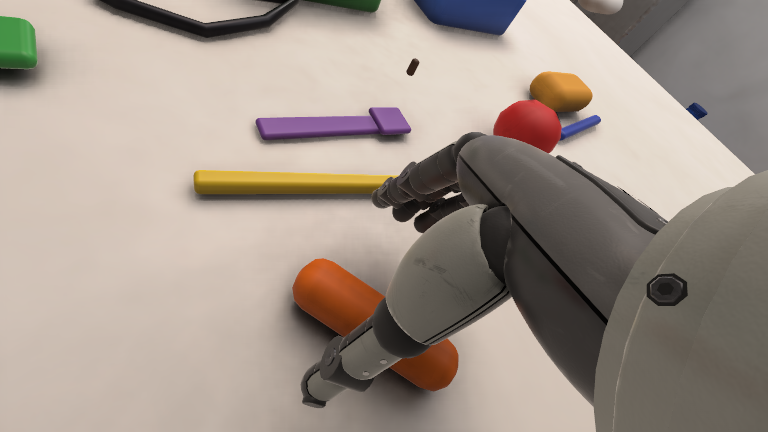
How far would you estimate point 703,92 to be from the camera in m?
2.326

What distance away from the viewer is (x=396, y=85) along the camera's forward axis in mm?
322

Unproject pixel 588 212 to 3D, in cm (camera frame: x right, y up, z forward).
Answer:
(3.8, 0.1, 6.2)

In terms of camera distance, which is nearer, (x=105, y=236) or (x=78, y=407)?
(x=78, y=407)

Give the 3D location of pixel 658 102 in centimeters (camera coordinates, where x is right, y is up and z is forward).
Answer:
(53.9, 22.3, 66.4)

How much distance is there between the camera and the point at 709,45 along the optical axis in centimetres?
226.2

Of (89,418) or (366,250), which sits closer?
(89,418)

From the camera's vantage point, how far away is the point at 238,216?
186mm

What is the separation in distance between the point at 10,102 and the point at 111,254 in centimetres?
10.1

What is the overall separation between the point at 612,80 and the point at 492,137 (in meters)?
0.683

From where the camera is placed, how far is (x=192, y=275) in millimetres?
160

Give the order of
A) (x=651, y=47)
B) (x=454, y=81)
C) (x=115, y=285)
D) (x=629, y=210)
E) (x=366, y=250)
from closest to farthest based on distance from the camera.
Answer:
1. (x=629, y=210)
2. (x=115, y=285)
3. (x=366, y=250)
4. (x=454, y=81)
5. (x=651, y=47)

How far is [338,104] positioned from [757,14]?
10.340 feet

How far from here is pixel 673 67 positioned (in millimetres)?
2430

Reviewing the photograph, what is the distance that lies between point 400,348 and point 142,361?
11.3cm

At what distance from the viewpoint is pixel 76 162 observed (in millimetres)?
167

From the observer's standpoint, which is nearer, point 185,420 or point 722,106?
point 185,420

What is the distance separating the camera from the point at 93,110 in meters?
0.186

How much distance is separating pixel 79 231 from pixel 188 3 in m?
0.210

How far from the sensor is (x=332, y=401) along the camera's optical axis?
15.4 cm

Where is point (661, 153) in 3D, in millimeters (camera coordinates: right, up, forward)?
(419, 94, 510)

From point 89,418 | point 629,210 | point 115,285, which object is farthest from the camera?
point 115,285

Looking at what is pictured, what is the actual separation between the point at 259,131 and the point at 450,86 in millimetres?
225
